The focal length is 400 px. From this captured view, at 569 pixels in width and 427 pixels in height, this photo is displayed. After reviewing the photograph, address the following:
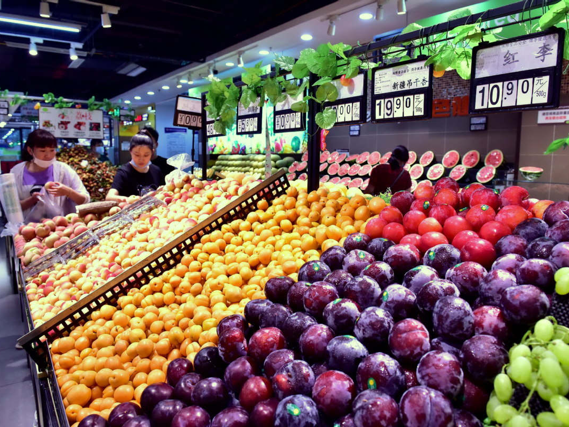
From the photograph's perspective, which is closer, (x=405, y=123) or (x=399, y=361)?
(x=399, y=361)

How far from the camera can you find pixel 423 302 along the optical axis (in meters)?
1.06

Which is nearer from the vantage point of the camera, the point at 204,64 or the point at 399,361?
the point at 399,361

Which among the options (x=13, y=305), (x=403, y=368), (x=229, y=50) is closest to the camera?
(x=403, y=368)

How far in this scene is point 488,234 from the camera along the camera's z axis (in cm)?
135

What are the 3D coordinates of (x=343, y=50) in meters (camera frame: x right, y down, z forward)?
(0.32, -0.88, 2.15)

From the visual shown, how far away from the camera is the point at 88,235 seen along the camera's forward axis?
3050 mm

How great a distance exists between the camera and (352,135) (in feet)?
24.4

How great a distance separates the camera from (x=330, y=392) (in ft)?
3.04

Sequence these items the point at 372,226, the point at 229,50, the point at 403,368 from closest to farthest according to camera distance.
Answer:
1. the point at 403,368
2. the point at 372,226
3. the point at 229,50

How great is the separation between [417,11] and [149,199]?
4.41 m

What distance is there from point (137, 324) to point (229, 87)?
186 cm

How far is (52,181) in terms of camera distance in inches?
160

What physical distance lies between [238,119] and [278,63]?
2.28 feet

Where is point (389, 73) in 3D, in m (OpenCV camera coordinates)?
(0.53, -0.71, 2.02)

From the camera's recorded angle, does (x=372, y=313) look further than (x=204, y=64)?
No

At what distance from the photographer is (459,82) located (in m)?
5.72

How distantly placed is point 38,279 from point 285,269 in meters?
1.91

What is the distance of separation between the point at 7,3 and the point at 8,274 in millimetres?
5233

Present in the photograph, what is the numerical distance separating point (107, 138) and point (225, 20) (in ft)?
49.1

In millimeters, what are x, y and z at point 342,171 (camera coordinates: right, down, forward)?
(1019, -737, 6941)

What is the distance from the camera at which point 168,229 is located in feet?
8.58

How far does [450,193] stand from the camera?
1.70 m
